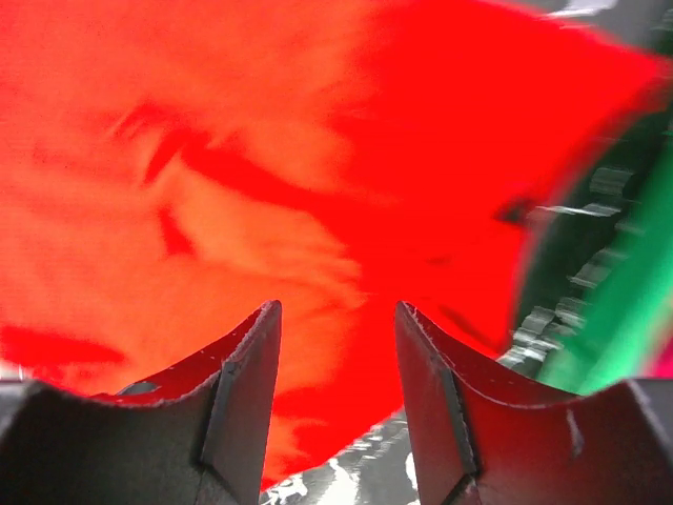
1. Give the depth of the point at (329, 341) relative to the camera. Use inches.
The camera is 10.4 inches from the point at (329, 341).
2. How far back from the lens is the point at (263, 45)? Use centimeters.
The point at (263, 45) sits about 21.9 centimeters away.
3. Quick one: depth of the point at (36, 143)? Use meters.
Maybe 0.241 meters.
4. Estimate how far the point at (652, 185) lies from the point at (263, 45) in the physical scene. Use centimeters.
Just about 22.7 centimeters.
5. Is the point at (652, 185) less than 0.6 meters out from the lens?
Yes
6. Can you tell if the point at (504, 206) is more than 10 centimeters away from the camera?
Yes
